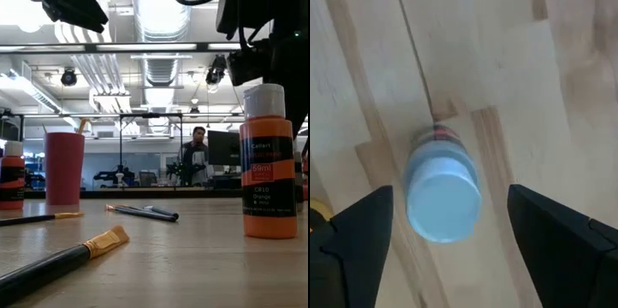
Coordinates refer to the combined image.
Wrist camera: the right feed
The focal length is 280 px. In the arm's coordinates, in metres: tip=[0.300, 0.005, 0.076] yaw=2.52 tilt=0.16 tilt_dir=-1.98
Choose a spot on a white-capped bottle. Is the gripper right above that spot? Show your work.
White-capped bottle: at (443, 196)
Going straight down, the gripper lands at: (458, 199)
Error right in the picture ≈ -0.005 m
Error up in the picture ≈ 0.006 m
Picture right, in the arm's axes = (cos(yaw), sin(yaw)) = (cos(2.52), sin(2.52)) = (-0.813, 0.582)
Picture up, in the arm's axes = (-sin(yaw), cos(yaw)) = (-0.582, -0.813)
Move = error right × picture right + error up × picture up = -0.005 × (-0.813, 0.582) + 0.006 × (-0.582, -0.813) = (0.001, -0.008) m
Target = tip + move = (0.300, 0.005) + (0.001, -0.008) = (0.301, -0.003) m
Distance to move = √(0.001² + (-0.008)²) = 0.008 m
Lined up (within 0.02 m)? 0.008 < 0.02, so yes
